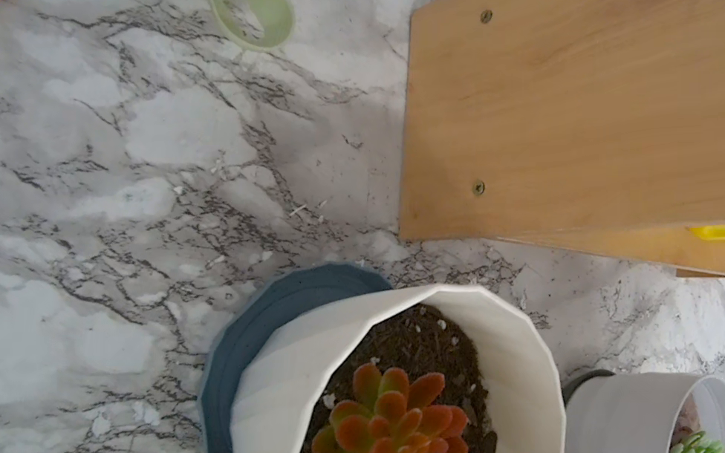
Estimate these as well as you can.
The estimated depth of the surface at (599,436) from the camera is 33.3 centimetres.
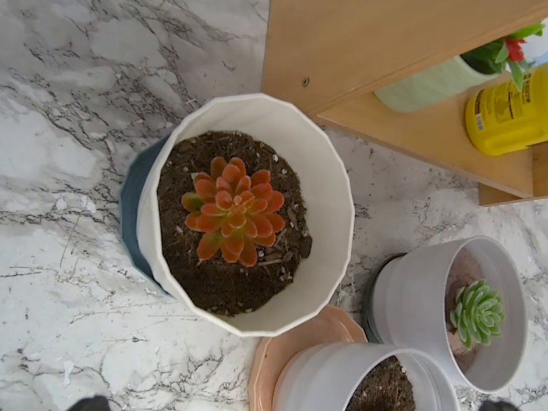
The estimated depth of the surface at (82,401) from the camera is 9.7 centimetres.
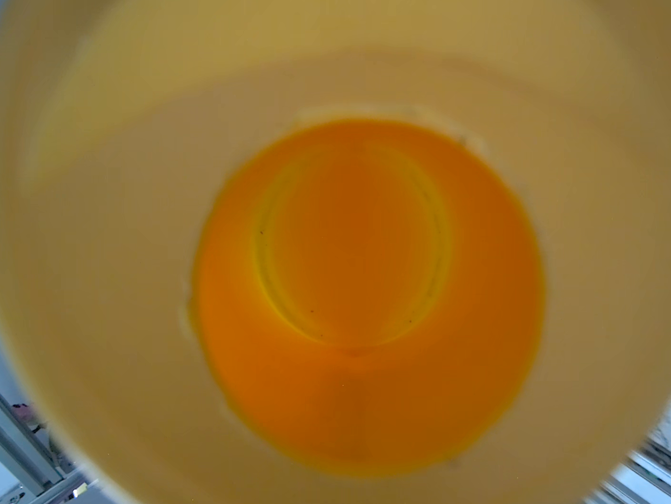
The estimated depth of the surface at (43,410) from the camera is 7.6 centimetres.
